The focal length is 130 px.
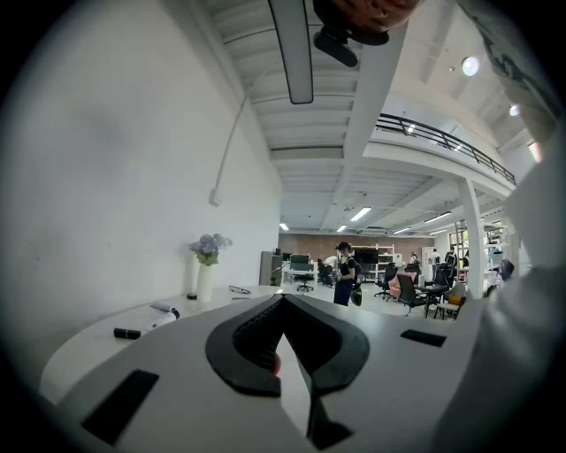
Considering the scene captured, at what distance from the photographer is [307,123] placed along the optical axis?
1.41 meters

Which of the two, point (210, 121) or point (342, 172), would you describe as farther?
point (342, 172)

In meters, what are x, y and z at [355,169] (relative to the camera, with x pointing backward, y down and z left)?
(-2.178, -1.095, -1.370)

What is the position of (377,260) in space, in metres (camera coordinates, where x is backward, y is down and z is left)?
(-4.375, 1.227, -3.606)

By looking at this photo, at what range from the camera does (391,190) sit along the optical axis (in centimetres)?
269.8

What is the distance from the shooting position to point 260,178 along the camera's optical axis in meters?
1.58

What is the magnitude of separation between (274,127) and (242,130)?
659 millimetres

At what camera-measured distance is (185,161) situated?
541mm

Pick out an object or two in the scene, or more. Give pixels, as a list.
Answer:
- table (88,356)

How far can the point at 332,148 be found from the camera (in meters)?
1.77

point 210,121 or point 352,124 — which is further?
point 352,124

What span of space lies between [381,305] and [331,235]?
280.8 cm

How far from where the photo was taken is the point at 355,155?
1.64m

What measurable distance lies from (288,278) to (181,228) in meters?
4.01

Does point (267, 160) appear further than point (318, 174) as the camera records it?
No

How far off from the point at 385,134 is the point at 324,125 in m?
1.03

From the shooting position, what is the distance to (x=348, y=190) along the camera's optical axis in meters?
2.96

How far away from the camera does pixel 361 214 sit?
12.341 feet
